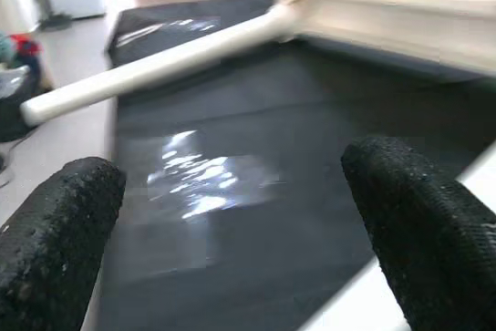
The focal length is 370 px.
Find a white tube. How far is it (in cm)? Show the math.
Location: (191, 56)
Edge pixels: (155, 53), (164, 79)
Size in the image = sqrt((164 - 155)^2 + (79 - 53)^2) = 28 px
Real size ≈ 3.2 cm
Distance from the camera = focal length * real size / size in the image = 370 * 3.2 / 28 = 42.3 cm
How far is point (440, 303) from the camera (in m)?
0.07
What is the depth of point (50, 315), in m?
0.06
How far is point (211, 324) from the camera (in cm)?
17.7
